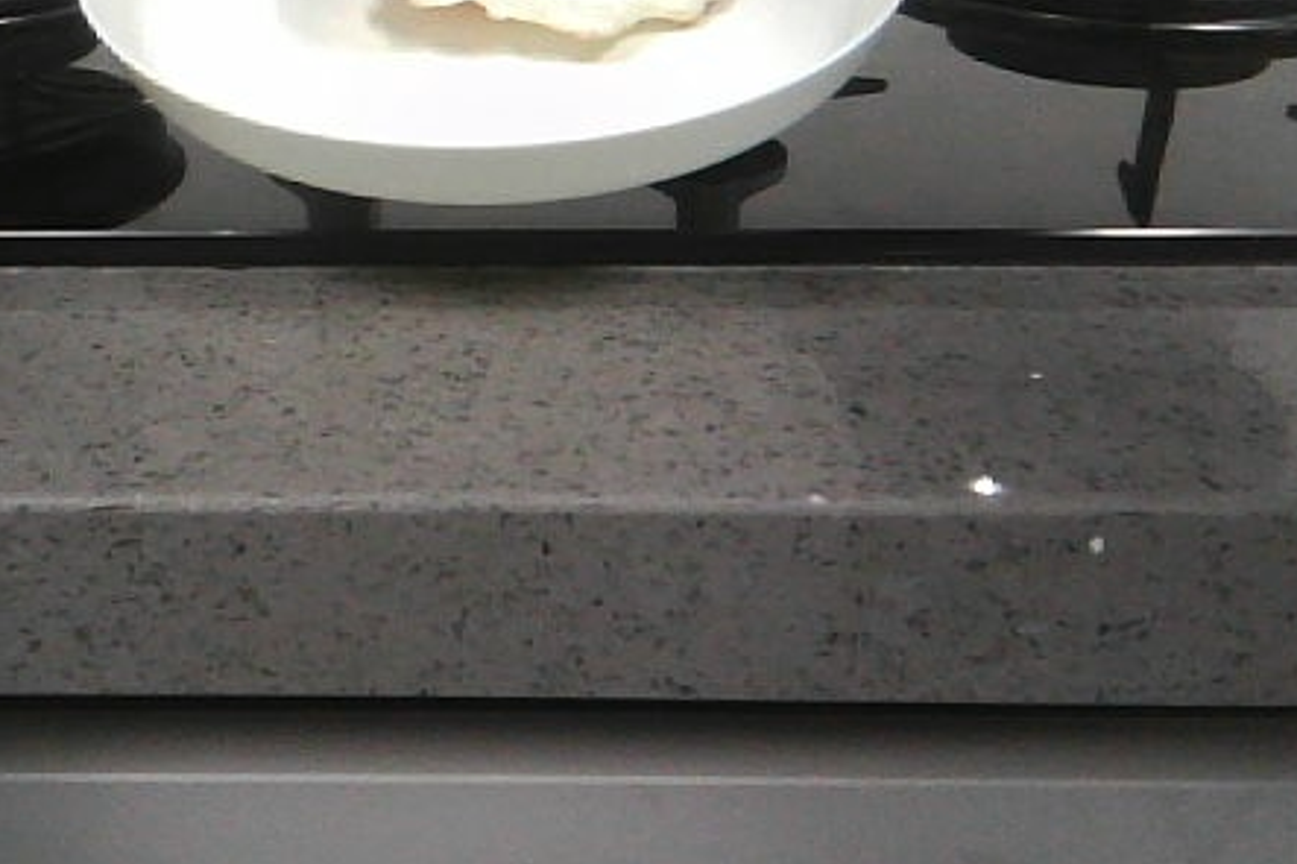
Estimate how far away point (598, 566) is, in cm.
23.5
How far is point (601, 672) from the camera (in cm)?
24.3
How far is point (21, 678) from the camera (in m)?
0.246
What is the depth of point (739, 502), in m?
0.231
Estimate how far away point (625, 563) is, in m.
0.234
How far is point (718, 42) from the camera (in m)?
0.310
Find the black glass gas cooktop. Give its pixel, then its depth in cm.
(1134, 48), 44.3 cm
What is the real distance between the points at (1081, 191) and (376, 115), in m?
0.674
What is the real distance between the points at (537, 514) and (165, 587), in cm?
6.3
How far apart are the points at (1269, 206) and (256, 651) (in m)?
0.796
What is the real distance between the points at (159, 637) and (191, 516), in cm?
2.5
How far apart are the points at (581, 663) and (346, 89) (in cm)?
12.7
